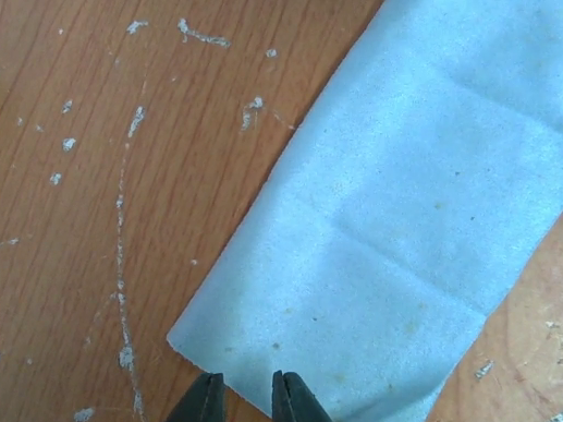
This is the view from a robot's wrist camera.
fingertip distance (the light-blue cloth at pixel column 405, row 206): 63 mm
